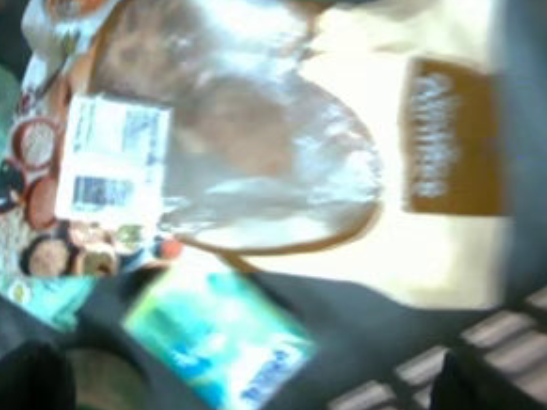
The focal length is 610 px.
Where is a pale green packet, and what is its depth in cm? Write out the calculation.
Position in the image: (205, 322)
Opposite edges: (158, 281), (279, 386)
Size in the image = sqrt((279 - 158)^2 + (386 - 281)^2) = 160 px
Physical size: about 7.5 cm
Depth = focal length * physical size / size in the image = 610 * 7.5 / 160 = 28.6 cm
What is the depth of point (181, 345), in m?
0.281
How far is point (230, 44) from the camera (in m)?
0.269
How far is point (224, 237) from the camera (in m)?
0.272
